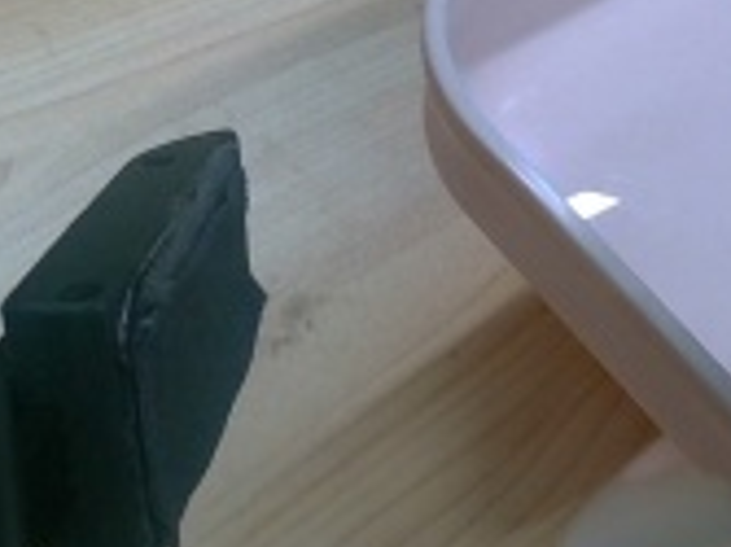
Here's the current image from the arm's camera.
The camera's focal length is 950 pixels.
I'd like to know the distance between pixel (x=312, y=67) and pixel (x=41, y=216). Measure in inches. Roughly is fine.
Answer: About 3 inches.
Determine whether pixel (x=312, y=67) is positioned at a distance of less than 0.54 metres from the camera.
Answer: Yes.
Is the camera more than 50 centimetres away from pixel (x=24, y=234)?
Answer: No.
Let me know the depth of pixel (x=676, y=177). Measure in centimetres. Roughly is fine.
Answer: About 17 centimetres.
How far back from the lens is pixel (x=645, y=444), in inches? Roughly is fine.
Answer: About 9 inches.
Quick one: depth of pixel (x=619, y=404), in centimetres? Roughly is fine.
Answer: About 22 centimetres.
